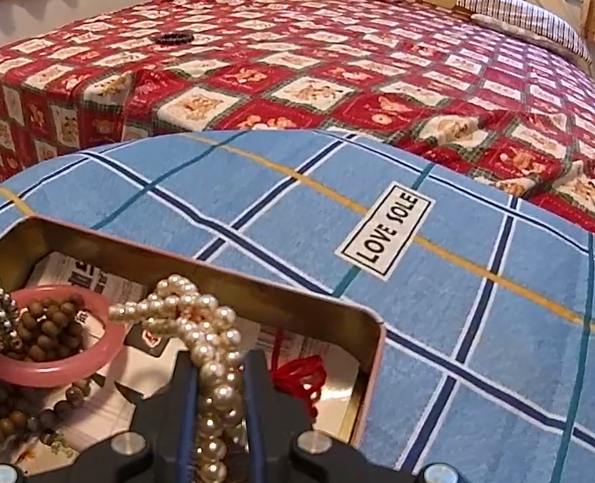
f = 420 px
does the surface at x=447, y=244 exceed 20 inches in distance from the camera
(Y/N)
N
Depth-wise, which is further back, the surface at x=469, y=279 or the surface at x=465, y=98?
The surface at x=465, y=98
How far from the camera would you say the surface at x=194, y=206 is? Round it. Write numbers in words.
Eleven inches
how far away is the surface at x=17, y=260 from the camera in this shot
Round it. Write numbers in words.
Eight inches
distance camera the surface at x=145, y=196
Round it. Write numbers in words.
Eleven inches
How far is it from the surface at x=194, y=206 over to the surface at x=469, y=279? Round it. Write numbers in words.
Seven inches
